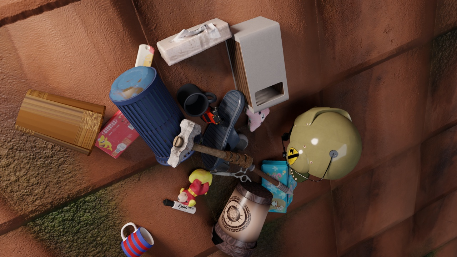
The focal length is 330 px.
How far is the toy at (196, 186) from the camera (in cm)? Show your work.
Edge pixels: (206, 170), (184, 204)
Actual size ~ 13.5 cm
Size in the image = sqrt((206 - 184)**2 + (204 - 170)**2) = 40 px
Distance = focal length * actual size / size in the image = 330 * 13.5 / 40 = 111.4 cm
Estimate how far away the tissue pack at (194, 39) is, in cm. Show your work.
Edge pixels: (160, 54), (228, 24)
Actual size ~ 18.8 cm
Size in the image = sqrt((228 - 160)**2 + (54 - 24)**2) = 74 px
Distance = focal length * actual size / size in the image = 330 * 18.8 / 74 = 83.8 cm
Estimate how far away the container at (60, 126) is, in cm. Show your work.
Edge pixels: (21, 104), (99, 131)
Actual size ~ 19.9 cm
Size in the image = sqrt((99 - 21)**2 + (131 - 104)**2) = 83 px
Distance = focal length * actual size / size in the image = 330 * 19.9 / 83 = 79.1 cm
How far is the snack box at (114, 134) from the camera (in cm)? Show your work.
Edge pixels: (125, 116), (95, 146)
Actual size ~ 11.6 cm
Size in the image = sqrt((125 - 95)**2 + (146 - 116)**2) = 42 px
Distance = focal length * actual size / size in the image = 330 * 11.6 / 42 = 91.1 cm
